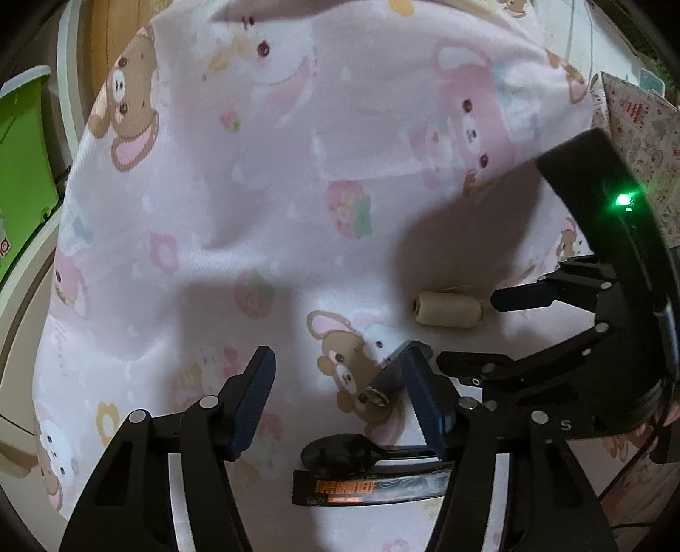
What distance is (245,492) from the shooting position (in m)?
0.10

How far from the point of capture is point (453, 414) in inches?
2.71

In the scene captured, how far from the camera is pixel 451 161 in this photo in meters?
0.11

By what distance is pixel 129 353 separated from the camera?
129mm

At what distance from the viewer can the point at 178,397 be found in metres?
0.13

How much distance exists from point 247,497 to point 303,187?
166mm

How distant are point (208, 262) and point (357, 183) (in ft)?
0.32

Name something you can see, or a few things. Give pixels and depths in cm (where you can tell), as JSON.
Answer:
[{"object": "black wrapper", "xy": [374, 488], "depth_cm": 10.1}, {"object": "black spoon", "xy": [340, 452], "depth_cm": 11.3}, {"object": "pink cartoon-print sheet", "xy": [255, 191], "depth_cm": 12.4}, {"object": "patterned cushion", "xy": [642, 140]}, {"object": "strip", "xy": [391, 375], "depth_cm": 14.3}, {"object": "green bin", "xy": [21, 170]}]

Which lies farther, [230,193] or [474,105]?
[230,193]

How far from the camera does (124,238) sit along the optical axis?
104 millimetres

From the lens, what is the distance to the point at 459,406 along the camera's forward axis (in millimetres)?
71

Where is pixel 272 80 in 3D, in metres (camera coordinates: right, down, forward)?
(-0.029, -0.089, 0.086)

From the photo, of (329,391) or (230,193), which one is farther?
(329,391)

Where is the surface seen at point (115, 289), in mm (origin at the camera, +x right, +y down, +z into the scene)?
(-126, 3, 108)

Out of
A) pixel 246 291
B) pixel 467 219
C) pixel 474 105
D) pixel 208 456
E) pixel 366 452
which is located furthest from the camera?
pixel 246 291

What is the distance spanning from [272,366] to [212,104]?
0.391 ft

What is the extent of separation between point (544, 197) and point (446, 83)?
105 mm

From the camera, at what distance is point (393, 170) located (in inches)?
4.65
